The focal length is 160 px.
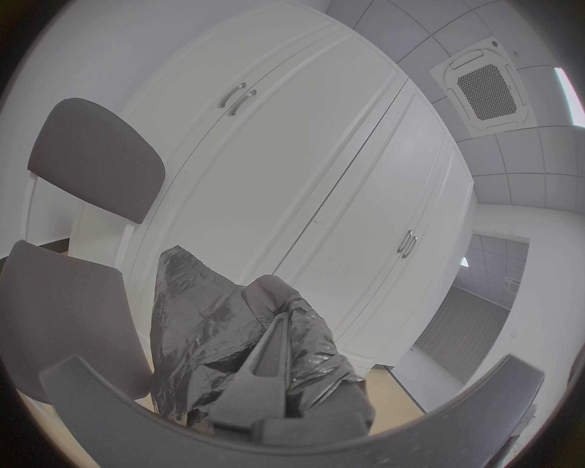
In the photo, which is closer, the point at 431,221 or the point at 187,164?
the point at 187,164

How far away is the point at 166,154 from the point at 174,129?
0.256ft

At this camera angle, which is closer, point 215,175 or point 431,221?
point 215,175

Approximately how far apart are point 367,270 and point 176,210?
2.159 feet

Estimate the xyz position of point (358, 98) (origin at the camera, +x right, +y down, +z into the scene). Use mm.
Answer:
(242, -492, 431)

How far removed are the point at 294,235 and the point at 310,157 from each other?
0.776ft

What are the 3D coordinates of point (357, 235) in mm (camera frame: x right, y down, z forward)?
(222, 1, 505)

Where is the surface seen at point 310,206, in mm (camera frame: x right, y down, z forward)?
(58, -84, 460)

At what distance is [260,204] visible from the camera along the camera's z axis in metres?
0.43

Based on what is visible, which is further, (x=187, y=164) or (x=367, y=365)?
(x=367, y=365)

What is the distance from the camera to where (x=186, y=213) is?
1.303 feet

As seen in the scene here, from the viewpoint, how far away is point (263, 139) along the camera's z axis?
0.41 metres

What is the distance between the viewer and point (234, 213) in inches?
16.67

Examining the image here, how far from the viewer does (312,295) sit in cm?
50.9

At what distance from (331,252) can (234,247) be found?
298 millimetres

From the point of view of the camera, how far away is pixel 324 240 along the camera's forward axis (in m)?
0.48

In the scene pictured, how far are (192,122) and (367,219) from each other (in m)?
0.64

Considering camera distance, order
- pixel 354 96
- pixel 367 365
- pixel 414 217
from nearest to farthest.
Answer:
pixel 354 96 < pixel 414 217 < pixel 367 365

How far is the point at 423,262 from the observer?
0.60 metres

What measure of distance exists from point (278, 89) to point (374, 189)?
0.46m

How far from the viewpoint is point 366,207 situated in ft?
1.62

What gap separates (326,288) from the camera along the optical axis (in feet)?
1.69

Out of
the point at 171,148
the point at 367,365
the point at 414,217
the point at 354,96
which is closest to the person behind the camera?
the point at 171,148
